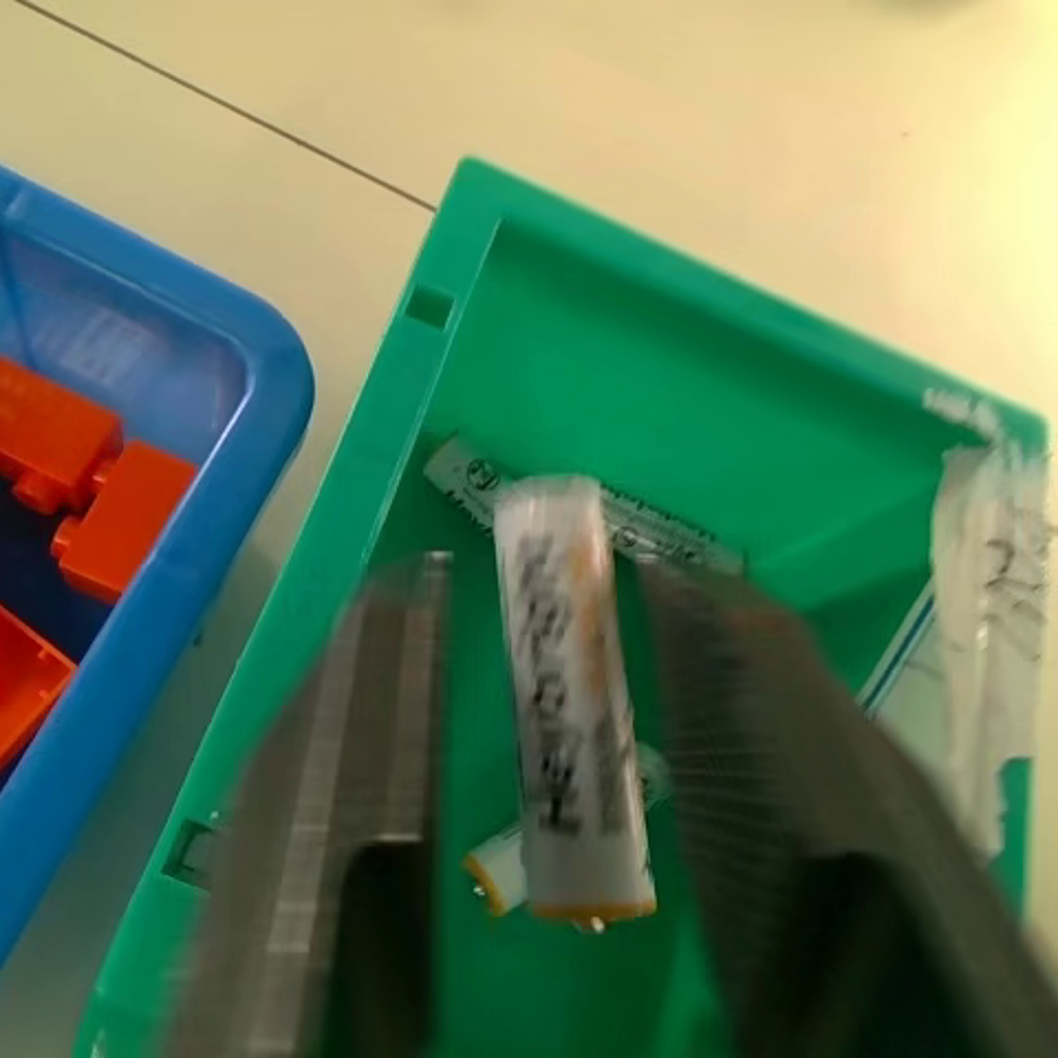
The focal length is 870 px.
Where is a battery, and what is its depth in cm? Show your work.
Position in the image: (583, 810)
Opposite edges: (540, 479), (594, 921)
Apparent size = √((594 − 540)² + (921 − 479)²) = 445 px
Actual size ≈ 5.5 cm
Depth = focal length × actual size ÷ apparent size = 870 × 5.5 ÷ 445 = 10.8 cm
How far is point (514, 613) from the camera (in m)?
0.110
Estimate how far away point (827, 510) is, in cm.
17.8
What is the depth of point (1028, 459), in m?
0.150
